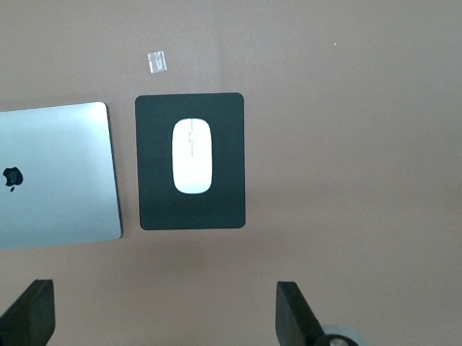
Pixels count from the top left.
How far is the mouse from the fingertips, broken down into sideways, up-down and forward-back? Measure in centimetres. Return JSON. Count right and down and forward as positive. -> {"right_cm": 1, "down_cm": -3, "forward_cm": 40}
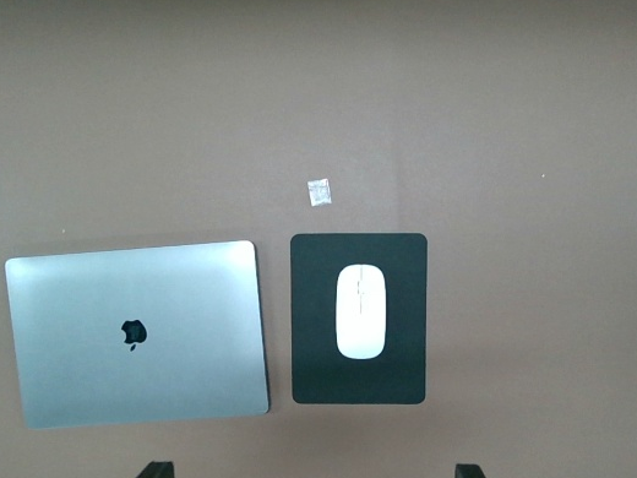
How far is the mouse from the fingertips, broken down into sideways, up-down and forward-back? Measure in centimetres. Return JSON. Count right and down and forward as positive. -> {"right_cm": 3, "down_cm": -4, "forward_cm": 40}
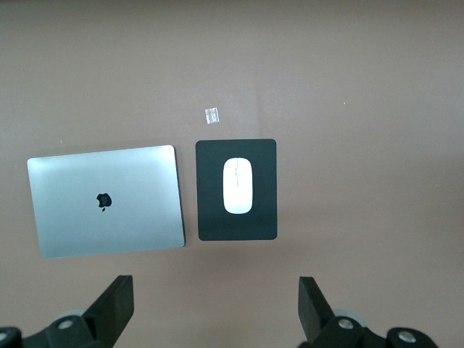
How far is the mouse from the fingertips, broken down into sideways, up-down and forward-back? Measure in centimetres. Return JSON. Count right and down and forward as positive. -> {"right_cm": 2, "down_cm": -3, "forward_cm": 41}
